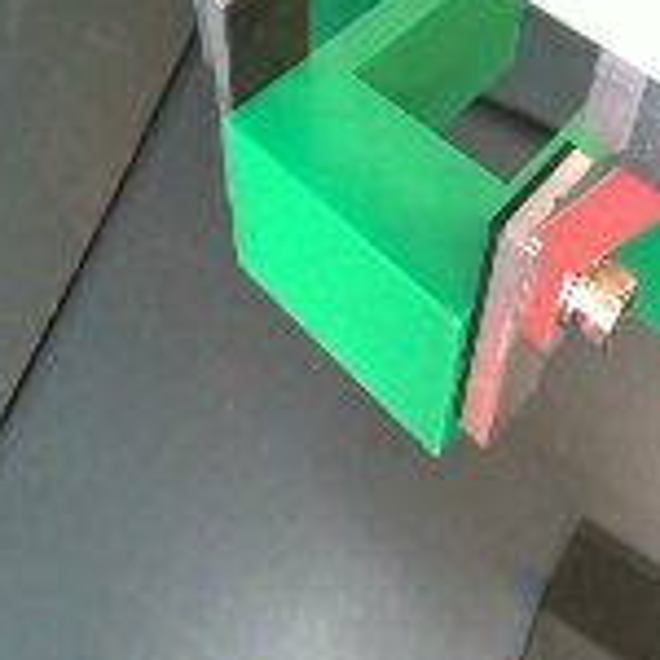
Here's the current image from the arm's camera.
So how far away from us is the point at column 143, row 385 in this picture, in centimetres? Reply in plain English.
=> Looking through the camera, the point at column 143, row 385 is about 35.9 cm away.
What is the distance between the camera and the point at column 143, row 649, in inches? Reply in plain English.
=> From the lens, the point at column 143, row 649 is about 12.6 in away.
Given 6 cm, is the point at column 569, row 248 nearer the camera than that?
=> no
